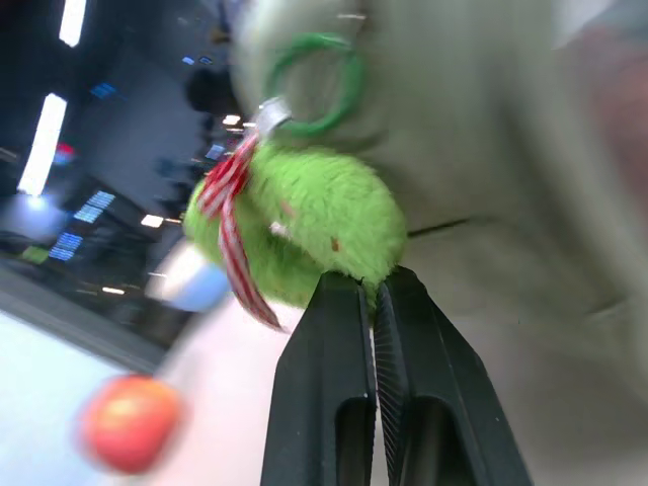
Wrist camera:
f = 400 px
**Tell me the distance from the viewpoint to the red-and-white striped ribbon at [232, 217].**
11.5 cm.

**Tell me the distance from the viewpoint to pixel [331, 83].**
9.5 cm.

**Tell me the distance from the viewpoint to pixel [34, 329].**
67.4 cm.

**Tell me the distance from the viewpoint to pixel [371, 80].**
9.1 cm.

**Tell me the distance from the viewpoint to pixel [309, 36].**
9.2 cm.

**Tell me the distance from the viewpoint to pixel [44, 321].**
68.0 cm.

